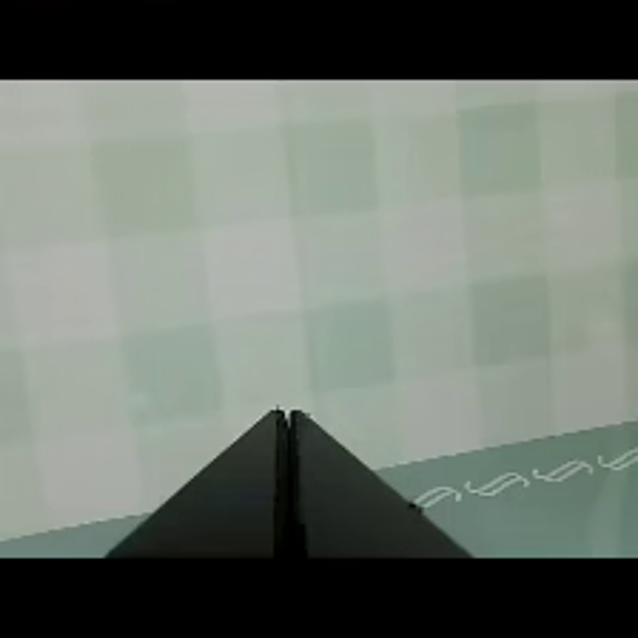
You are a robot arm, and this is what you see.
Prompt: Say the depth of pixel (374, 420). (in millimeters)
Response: Roughly 313mm

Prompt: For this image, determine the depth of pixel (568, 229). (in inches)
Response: Roughly 12.7in

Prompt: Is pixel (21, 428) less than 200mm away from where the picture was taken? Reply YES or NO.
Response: NO

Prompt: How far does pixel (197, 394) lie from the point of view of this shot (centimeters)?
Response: Roughly 29.5cm

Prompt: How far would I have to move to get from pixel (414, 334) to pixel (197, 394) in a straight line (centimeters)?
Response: Roughly 10.1cm

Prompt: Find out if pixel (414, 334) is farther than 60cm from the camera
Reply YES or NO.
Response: NO

